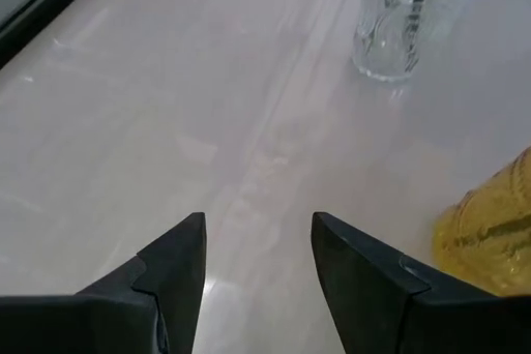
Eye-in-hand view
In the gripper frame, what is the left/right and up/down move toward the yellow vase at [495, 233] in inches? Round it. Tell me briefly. It needs 5 in right and 1 in down.
